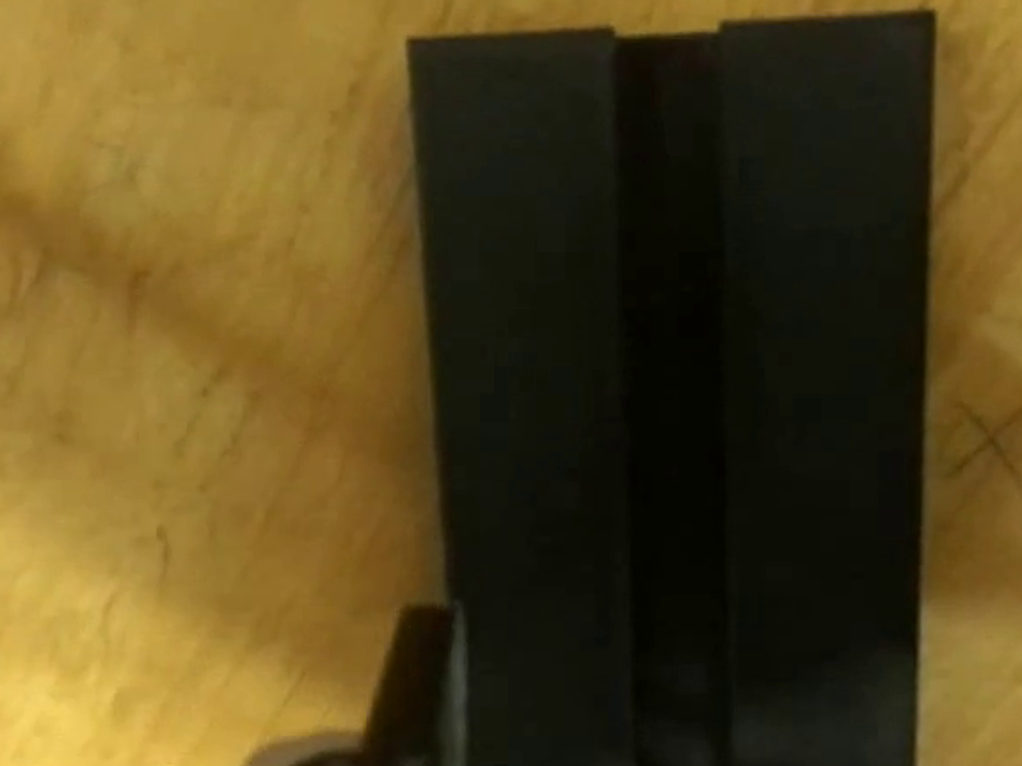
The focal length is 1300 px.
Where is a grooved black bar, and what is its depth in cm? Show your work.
Location: (829, 80)
Edge pixels: (726, 481), (921, 481)
Size in the image = 921 - 726 = 195 px
Actual size ≈ 2.5 cm
Distance = focal length * actual size / size in the image = 1300 * 2.5 / 195 = 16.7 cm
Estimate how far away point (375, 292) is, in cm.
18.2
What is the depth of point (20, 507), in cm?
19.3
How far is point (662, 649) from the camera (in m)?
0.185
